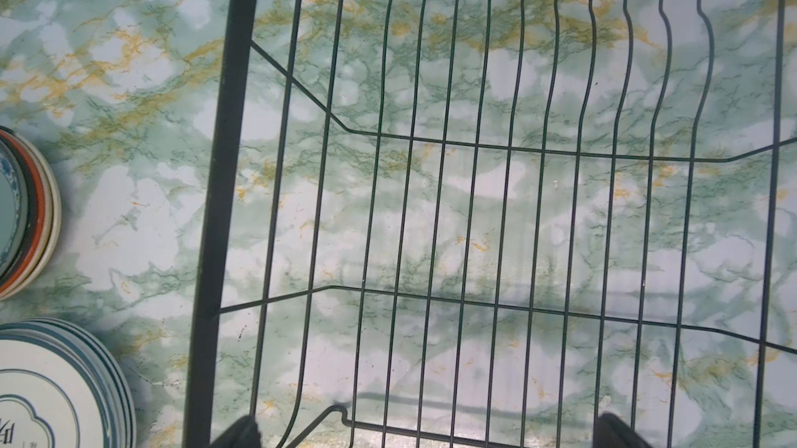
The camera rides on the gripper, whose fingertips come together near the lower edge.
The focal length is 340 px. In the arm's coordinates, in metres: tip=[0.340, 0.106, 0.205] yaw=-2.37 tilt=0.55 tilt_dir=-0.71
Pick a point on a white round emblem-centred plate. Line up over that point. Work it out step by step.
White round emblem-centred plate: at (43, 439)
Going straight down, the gripper lands at: (430, 326)
Gap right in the picture ~ -0.329 m
Gap up in the picture ~ -0.093 m
Picture right, in the arm's axes = (cos(yaw), sin(yaw)) = (cos(-2.37), sin(-2.37)) = (-0.717, -0.697)
Picture up, in the arm's axes = (-sin(yaw), cos(yaw)) = (0.697, -0.717)
Move = gap right * picture right + gap up * picture up = -0.329 * (-0.717, -0.697) + (-0.093) * (0.697, -0.717) = (0.171, 0.296) m
Goal = tip + move = (0.340, 0.106) + (0.171, 0.296) = (0.511, 0.402) m
Length of the move = sqrt(0.171**2 + 0.296**2) = 0.342 m
Already lined up (within 0.02 m)? 0.342 >= 0.02, so no
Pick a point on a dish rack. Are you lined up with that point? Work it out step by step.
Dish rack: at (542, 211)
Going straight down, the gripper lands at: (430, 326)
Gap right in the picture ~ 0.089 m
Gap up in the picture ~ 0.089 m
Picture right, in the arm's axes = (cos(yaw), sin(yaw)) = (cos(-2.37), sin(-2.37)) = (-0.717, -0.697)
Picture up, in the arm's axes = (-sin(yaw), cos(yaw)) = (0.697, -0.717)
Move = gap right * picture right + gap up * picture up = 0.089 * (-0.717, -0.697) + 0.089 * (0.697, -0.717) = (-0.002, -0.126) m
Goal = tip + move = (0.340, 0.106) + (-0.002, -0.126) = (0.338, -0.020) m
Length of the move = sqrt((-0.002)**2 + (-0.126)**2) = 0.126 m
Lined up (within 0.02 m)? 0.126 >= 0.02, so no
